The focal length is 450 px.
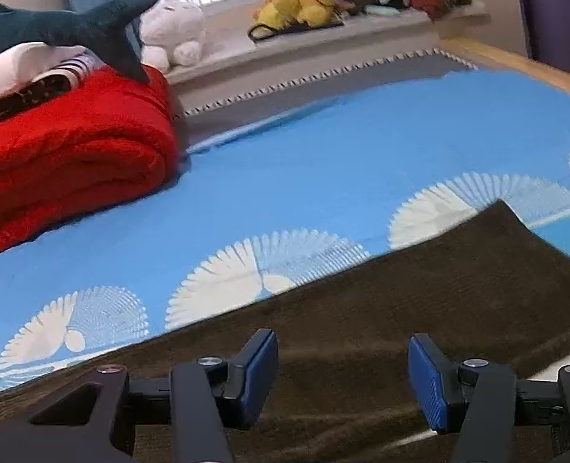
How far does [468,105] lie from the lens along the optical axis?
2.919ft

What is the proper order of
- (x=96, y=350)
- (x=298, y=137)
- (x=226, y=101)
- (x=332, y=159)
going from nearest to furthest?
(x=96, y=350), (x=332, y=159), (x=298, y=137), (x=226, y=101)

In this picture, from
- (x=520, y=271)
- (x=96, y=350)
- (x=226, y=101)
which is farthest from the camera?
(x=226, y=101)

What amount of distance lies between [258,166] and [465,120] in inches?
16.58

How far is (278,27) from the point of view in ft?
4.92

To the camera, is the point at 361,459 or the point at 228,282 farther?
the point at 228,282

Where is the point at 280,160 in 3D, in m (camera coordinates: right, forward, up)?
(-0.011, 0.898, 0.139)

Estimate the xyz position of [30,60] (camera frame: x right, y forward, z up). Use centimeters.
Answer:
(-59.1, 87.8, 38.3)

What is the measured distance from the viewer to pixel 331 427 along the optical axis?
0.36 metres

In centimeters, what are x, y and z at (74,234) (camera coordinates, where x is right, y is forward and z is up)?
(-44.4, 89.0, -0.6)

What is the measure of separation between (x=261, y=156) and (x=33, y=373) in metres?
0.61

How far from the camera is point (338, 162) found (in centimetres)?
82.2

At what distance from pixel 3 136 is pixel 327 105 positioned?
0.77 metres

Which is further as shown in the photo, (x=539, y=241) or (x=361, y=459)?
(x=539, y=241)

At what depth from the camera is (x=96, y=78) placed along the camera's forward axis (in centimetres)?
98.0

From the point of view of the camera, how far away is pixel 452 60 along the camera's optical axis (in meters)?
1.22

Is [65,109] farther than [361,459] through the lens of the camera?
Yes

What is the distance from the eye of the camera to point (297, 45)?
52.01 inches

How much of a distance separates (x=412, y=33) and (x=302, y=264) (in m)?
1.05

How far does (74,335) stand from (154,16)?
108.5 cm

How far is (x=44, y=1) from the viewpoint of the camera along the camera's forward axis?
4.849 feet

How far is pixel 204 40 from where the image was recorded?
55.78 inches

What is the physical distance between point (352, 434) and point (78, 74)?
0.96 meters
